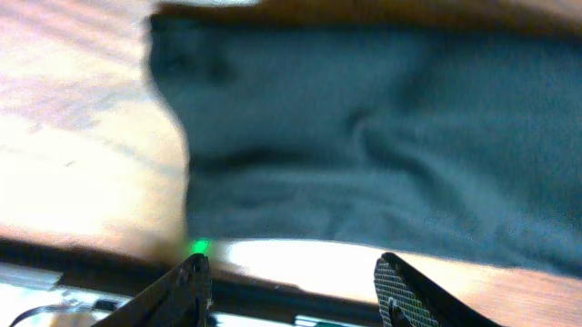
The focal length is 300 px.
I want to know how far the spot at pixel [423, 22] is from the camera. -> roughly 9.2 centimetres
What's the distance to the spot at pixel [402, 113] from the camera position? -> roughly 11.6 centimetres
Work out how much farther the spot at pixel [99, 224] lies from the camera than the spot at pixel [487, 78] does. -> roughly 11.1 centimetres
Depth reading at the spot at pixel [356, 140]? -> roughly 12.8 centimetres
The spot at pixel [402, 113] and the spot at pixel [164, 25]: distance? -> roughly 9.2 centimetres
